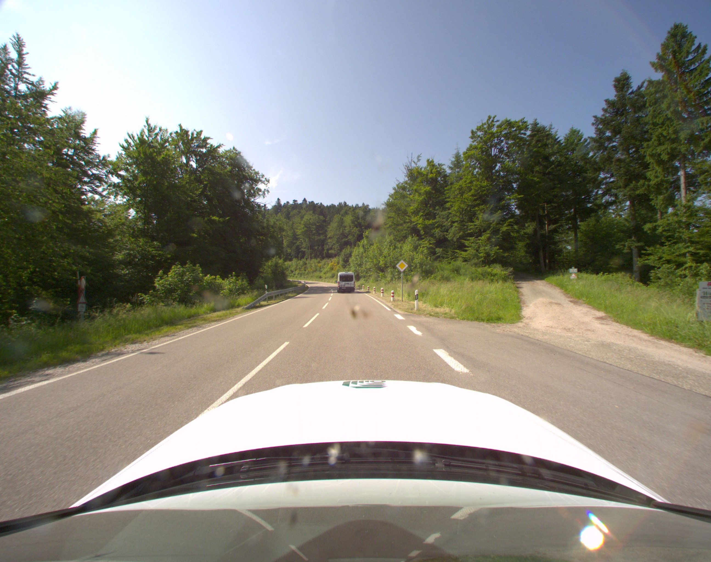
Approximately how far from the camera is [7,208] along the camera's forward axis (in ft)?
39.7

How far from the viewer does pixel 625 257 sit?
33435 mm

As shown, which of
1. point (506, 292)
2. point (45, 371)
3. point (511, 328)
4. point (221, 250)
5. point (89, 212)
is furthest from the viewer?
point (221, 250)

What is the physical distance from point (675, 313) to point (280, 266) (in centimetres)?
5739

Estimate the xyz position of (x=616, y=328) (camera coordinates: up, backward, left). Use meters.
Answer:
(-1.64, -8.91, -8.57)

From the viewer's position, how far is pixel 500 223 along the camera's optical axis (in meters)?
33.9

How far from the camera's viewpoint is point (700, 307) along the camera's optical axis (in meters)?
8.03

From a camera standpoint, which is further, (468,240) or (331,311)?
(468,240)

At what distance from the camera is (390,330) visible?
7.93 meters

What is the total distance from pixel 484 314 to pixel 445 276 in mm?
15237

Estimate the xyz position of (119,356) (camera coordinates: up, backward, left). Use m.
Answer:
(-1.76, -6.18, 5.60)

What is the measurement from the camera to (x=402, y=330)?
25.8 ft

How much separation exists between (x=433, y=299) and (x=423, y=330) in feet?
23.2

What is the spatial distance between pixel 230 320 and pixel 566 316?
574 inches

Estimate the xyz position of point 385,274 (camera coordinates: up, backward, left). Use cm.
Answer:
(85, -4211, -402)

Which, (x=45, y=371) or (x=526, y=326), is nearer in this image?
(x=45, y=371)

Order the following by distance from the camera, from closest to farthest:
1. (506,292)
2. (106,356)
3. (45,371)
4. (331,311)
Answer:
(45,371)
(106,356)
(331,311)
(506,292)

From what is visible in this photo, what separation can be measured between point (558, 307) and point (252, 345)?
15156mm

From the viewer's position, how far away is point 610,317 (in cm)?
1097

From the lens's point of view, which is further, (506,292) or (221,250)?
(221,250)

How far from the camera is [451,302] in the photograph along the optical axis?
44.6ft

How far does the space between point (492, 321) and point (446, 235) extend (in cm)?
3035

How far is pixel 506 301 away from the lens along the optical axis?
15748mm
